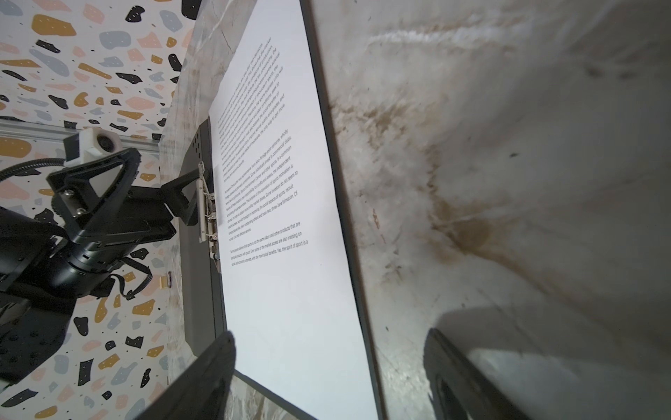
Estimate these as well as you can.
Relative to the camera, pixel (477,335) sits at a depth of 83 millimetres.
By my estimate, pixel (225,187) is 273 millimetres from the camera.
The photo places pixel (336,398) at a depth of 137 millimetres.
Between pixel (65,206) and pixel (148,126), the nearer to the camera turns out to be pixel (65,206).
The scene depth at pixel (247,157) is 227 millimetres.
In this image, the depth of pixel (141,175) is roughly 756 millimetres.
